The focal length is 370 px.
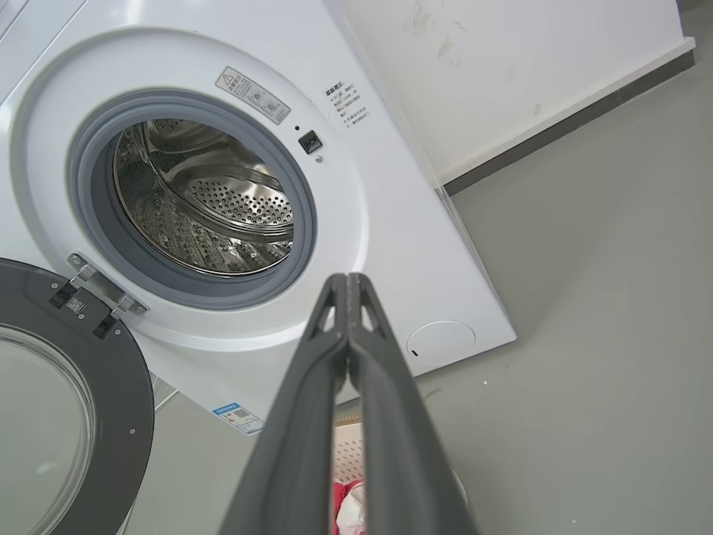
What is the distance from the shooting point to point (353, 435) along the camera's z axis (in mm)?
557

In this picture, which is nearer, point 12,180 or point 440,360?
point 12,180

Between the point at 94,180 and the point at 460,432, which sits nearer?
the point at 94,180

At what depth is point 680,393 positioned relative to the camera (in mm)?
480

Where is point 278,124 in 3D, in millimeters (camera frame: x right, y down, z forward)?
(-94, -170, 429)

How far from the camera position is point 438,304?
1.891 ft

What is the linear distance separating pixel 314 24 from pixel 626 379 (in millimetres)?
607

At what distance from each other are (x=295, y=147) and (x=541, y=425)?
525 mm

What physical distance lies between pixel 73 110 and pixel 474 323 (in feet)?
2.063

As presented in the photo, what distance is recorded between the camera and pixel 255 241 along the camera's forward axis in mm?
864

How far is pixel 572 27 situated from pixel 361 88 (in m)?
0.772

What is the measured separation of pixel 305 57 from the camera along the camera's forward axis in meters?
0.371

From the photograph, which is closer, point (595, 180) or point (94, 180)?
point (94, 180)

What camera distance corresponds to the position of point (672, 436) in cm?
45.5

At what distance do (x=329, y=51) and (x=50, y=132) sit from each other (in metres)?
0.364

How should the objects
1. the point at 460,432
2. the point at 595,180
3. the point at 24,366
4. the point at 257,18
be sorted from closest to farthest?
the point at 257,18
the point at 24,366
the point at 460,432
the point at 595,180

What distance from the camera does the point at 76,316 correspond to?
1.689ft

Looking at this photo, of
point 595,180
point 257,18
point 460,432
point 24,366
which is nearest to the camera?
point 257,18

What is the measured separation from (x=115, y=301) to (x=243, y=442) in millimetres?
483

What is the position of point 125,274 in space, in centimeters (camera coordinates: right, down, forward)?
(-36.9, 1.1, 56.4)

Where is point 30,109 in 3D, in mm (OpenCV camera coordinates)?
(-393, -190, 409)

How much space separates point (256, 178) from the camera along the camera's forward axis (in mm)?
857

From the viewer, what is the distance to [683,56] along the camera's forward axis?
2.904ft
